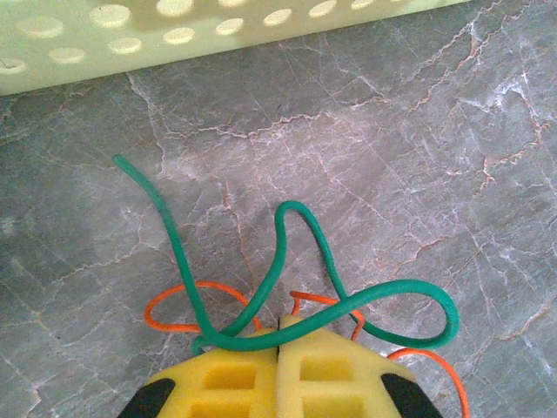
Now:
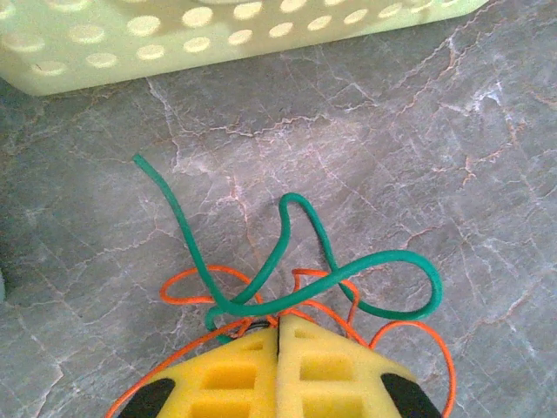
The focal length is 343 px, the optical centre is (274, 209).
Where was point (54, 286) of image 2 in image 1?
[28, 306]
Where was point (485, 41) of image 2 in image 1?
[511, 26]
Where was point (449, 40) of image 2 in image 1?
[471, 25]
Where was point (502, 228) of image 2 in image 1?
[521, 237]
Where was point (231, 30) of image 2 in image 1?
[218, 20]
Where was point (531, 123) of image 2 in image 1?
out of view
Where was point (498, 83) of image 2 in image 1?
[524, 74]
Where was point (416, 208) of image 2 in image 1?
[427, 216]
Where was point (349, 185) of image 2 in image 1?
[354, 191]
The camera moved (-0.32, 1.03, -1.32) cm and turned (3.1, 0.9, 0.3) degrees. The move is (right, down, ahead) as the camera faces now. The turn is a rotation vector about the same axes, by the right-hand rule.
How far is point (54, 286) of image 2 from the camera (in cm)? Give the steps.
Same point in image 1: (28, 306)
Lens distortion: small
Corrected for the turn = (28, 306) rotated by (-3.1, -0.9, -0.3) degrees = (16, 329)
Shift in y = 329 - 286 = 43 px
Pixels from centre = 329 - 209 = 120 px
Depth = (focal length × move down - pixels from centre × move ahead) / shift = (343 × 1.03 - 120 × (-1.32)) / 43 = (353.29 - (-158.4)) / 43 = 511.69 / 43 = 11.9 cm
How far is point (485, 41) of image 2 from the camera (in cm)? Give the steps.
Same point in image 1: (511, 26)
Lens distortion: small
Corrected for the turn = (511, 26) rotated by (-3.1, -0.9, -0.3) degrees = (496, 50)
Shift in x = 496 - 485 = 11 px
Pixels from centre = 496 - 274 = 222 px
Depth = (focal length × move right - pixels from centre × move ahead) / shift = (343 × (-0.32) - 222 × (-1.32)) / 11 = (-109.76 - (-293.04)) / 11 = 183.28 / 11 = 16.7 cm
